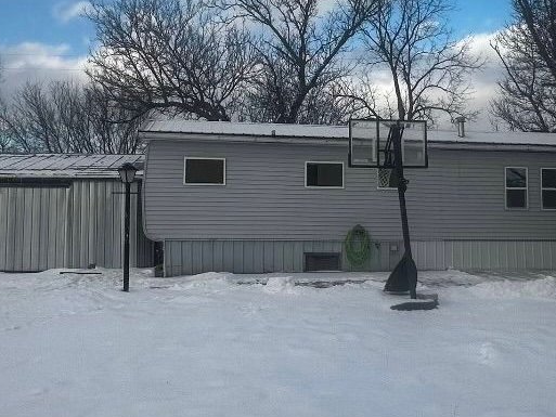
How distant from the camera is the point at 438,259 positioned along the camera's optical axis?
1355 cm

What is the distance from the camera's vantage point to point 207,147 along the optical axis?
12767 mm

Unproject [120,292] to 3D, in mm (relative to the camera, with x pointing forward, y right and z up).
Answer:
(10090, -2777, -1487)

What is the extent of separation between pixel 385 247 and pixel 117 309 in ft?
23.0

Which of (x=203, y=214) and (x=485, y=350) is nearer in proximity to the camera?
(x=485, y=350)

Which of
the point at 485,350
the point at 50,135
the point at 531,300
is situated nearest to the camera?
the point at 485,350

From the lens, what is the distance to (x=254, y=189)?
13.0m

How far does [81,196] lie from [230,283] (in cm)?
552

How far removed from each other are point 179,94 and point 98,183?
11.5m

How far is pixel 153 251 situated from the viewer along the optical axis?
14.7 meters

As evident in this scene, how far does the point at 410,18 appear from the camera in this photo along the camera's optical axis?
27.0 meters

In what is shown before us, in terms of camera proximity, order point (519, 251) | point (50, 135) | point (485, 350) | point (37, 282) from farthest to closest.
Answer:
1. point (50, 135)
2. point (519, 251)
3. point (37, 282)
4. point (485, 350)

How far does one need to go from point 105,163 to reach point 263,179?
18.7 feet

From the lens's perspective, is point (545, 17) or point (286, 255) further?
point (545, 17)

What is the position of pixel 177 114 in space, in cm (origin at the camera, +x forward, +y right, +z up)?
(2526, -455, 428)

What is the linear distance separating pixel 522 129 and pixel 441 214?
55.4 feet

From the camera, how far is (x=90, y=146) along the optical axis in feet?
109

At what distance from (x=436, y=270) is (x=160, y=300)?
23.2 ft

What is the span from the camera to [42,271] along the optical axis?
14.1 meters

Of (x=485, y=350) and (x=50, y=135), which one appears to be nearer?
(x=485, y=350)

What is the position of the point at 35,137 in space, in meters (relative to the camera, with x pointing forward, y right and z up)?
(33.47, -14.38, 4.27)

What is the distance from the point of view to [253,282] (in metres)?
11.2

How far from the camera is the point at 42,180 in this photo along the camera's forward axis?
14515 mm
